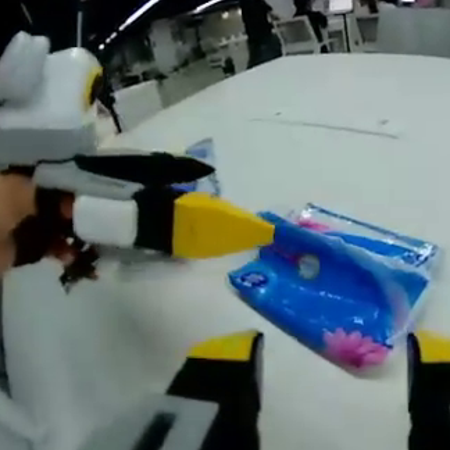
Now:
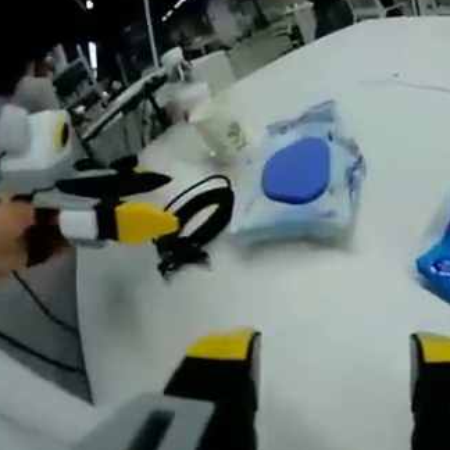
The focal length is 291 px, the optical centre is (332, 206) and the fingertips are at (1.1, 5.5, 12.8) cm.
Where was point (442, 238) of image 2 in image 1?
[256, 255]
